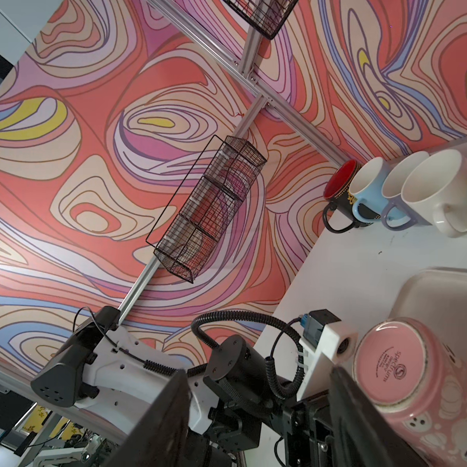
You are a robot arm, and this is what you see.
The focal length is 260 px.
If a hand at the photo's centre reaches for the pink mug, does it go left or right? right
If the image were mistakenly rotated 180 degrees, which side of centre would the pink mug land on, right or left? left
